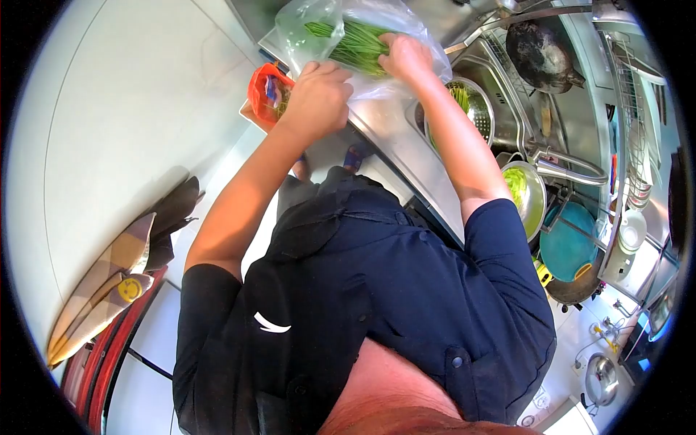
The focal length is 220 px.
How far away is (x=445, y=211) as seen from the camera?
2.066 feet

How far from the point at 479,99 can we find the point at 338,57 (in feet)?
1.920

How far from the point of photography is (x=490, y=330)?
14.6 centimetres

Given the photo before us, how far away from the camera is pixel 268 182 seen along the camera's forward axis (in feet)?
0.990

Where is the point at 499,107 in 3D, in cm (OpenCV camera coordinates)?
(59.2, -37.0, 64.8)

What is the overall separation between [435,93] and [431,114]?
0.127 ft

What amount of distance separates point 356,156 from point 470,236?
3.515ft

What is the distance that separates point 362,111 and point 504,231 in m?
0.412

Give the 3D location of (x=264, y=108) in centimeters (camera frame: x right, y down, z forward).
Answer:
(-24.4, -28.5, 59.1)

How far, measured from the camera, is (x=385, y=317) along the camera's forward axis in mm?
183

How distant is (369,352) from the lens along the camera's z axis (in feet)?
0.534

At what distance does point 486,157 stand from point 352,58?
0.335 metres

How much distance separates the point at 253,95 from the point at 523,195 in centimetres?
107.8

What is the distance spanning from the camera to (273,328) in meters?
0.177

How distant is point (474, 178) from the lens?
11.69 inches

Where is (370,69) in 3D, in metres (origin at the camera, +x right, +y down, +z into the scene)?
(0.053, -0.293, 0.419)

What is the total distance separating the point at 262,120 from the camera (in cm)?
58.5

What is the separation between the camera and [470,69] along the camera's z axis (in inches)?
23.19
